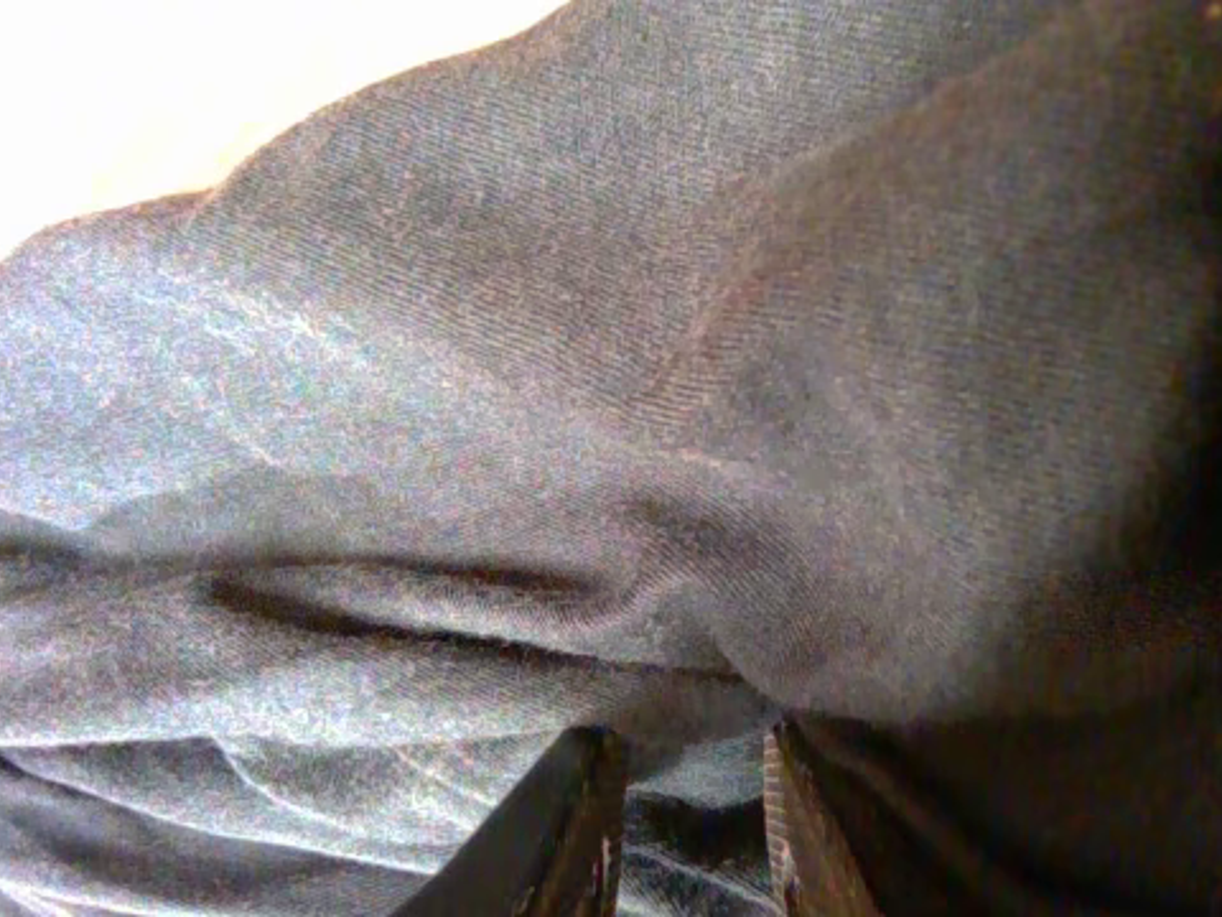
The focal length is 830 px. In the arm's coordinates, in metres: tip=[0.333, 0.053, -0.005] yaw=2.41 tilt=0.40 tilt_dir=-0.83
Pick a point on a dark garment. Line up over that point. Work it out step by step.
Dark garment: at (670, 396)
Spot straight below the gripper: (695, 755)
Offset right in the picture: about -0.003 m
Offset up in the picture: about 0.043 m
Picture right, in the arm's axes = (cos(yaw), sin(yaw)) = (cos(2.41), sin(2.41)) = (-0.744, 0.668)
Picture up, in the arm's axes = (-sin(yaw), cos(yaw)) = (-0.668, -0.744)
Move = offset right * picture right + offset up * picture up = -0.003 * (-0.744, 0.668) + 0.043 * (-0.668, -0.744) = (-0.026, -0.034) m
Target = tip + move = (0.333, 0.053) + (-0.026, -0.034) = (0.307, 0.019) m
Distance to move = sqrt((-0.026)^2 + (-0.034)^2) = 0.043 m
Already lined up (within 0.02 m)? 0.043 >= 0.02, so no
